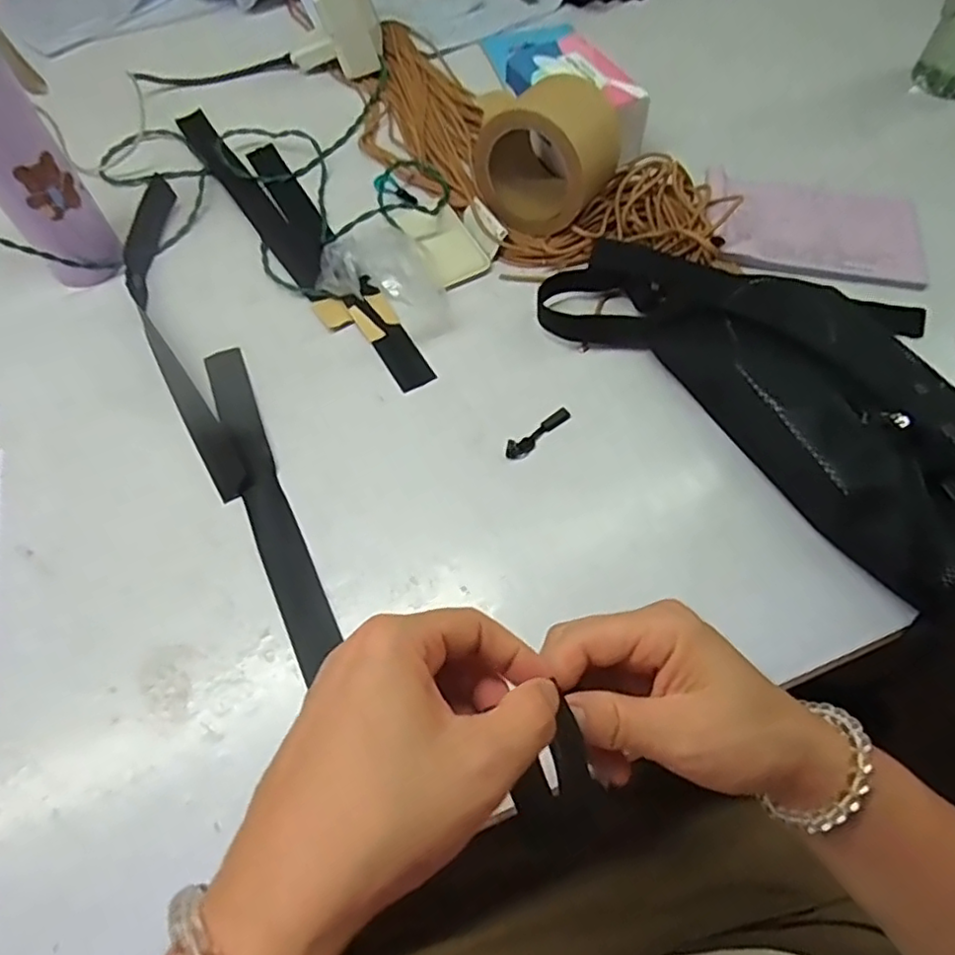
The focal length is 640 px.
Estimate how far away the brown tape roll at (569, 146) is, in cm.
55.6
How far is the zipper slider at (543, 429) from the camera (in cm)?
48.9
